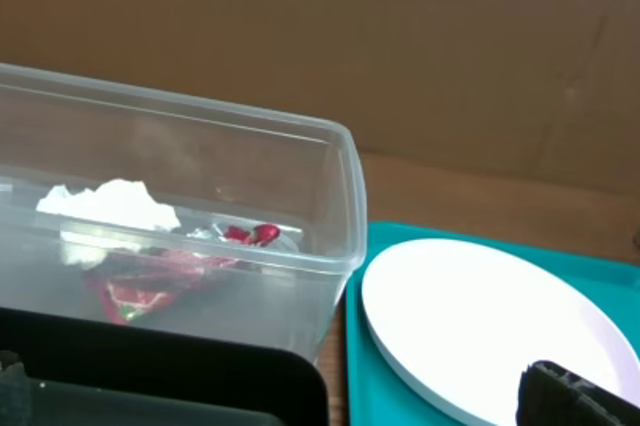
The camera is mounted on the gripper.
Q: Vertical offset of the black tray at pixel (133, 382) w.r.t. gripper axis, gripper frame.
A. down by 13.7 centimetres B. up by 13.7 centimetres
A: A.
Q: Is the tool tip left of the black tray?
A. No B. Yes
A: A.
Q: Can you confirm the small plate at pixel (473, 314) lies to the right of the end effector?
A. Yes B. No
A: A.
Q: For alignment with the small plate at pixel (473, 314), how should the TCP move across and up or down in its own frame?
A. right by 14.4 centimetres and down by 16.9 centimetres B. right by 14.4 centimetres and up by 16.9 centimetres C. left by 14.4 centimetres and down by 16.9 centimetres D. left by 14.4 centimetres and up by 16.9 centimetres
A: A.
